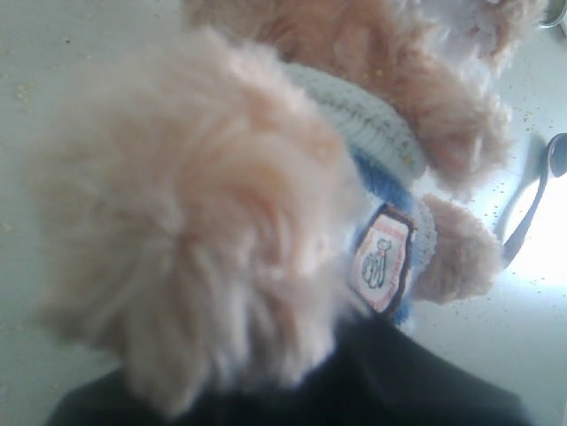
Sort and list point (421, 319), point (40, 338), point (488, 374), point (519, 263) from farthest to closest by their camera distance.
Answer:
point (519, 263)
point (488, 374)
point (421, 319)
point (40, 338)

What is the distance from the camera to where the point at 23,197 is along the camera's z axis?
0.17m

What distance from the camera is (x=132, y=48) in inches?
7.89

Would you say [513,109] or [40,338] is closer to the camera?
[40,338]

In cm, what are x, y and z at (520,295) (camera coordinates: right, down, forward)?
(22.2, 9.4, 40.9)

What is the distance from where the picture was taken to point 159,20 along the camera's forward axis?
0.21m

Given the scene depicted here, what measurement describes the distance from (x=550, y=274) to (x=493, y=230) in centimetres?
11.8

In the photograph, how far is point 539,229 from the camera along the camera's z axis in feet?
1.44

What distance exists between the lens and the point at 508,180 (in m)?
0.41

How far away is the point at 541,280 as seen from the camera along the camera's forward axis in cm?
43.6

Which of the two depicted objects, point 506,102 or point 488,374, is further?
point 506,102

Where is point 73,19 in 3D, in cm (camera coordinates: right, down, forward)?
(-8.8, -7.4, 18.7)

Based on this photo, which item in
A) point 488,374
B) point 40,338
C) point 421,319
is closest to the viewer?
point 40,338

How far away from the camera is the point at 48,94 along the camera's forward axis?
180mm

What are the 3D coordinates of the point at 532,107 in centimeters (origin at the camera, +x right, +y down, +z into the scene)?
(25.4, -8.6, 44.5)

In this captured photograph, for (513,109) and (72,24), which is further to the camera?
(513,109)

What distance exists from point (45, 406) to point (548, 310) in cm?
45.0

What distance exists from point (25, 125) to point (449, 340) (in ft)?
1.04

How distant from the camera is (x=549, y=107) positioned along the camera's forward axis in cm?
46.8

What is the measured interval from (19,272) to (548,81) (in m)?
0.51

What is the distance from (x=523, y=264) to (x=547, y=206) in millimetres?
78

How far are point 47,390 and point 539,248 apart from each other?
43.7 cm

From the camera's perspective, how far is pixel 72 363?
7.06 inches
